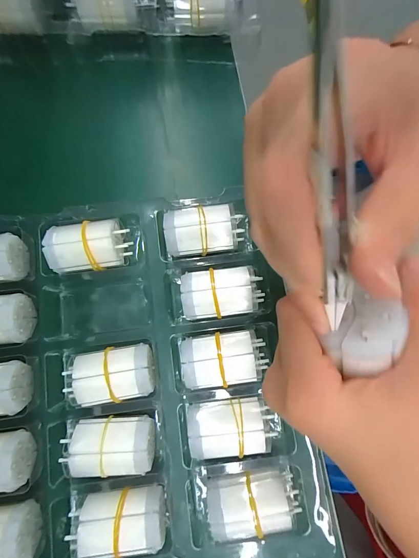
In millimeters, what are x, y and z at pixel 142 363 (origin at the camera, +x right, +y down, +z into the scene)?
(-51, 64, 224)

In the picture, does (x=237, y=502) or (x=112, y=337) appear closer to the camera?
(x=237, y=502)

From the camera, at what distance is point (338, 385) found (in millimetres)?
127

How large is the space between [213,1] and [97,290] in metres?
0.29

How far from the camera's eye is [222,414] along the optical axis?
0.22 metres

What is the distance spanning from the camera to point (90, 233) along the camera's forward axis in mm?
236

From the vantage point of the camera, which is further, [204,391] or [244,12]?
[244,12]

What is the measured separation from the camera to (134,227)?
0.27m

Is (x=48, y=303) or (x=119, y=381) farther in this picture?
(x=48, y=303)

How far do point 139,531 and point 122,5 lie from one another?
1.418 ft

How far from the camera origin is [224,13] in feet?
0.92

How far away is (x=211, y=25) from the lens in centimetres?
28.6

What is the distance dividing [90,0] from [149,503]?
1.400 feet

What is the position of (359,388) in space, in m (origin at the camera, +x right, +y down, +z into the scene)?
(0.064, 0.047, 0.127)

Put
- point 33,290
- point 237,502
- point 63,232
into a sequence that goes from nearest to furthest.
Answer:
point 237,502
point 63,232
point 33,290

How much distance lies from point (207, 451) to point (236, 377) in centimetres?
5.5

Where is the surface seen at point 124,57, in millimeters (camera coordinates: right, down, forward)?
(-86, -224, 299)

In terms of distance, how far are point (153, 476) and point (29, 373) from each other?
0.429 feet

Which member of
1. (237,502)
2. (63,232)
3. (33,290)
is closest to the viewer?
(237,502)

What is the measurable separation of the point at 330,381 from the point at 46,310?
0.24 metres

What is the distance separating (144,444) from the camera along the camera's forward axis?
0.700ft

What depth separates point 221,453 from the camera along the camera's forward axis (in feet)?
0.71

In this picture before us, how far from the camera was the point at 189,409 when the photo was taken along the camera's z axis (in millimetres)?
225
